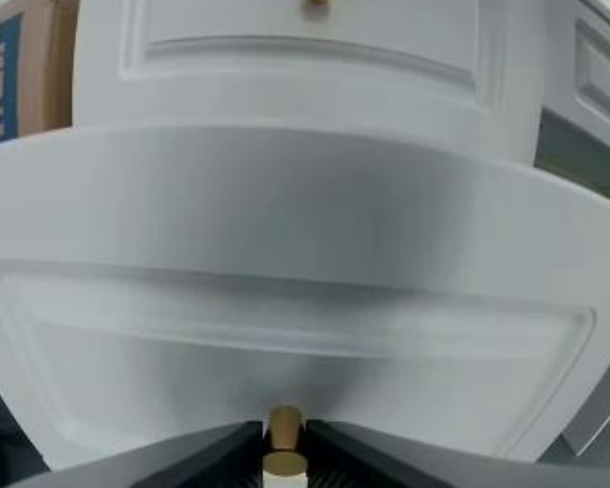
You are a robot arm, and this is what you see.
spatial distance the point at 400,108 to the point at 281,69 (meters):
0.085
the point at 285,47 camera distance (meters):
0.171
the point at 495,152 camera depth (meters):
0.194
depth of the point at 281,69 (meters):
0.175
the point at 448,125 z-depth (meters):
0.188
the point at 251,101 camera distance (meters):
0.181
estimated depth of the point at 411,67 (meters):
0.177
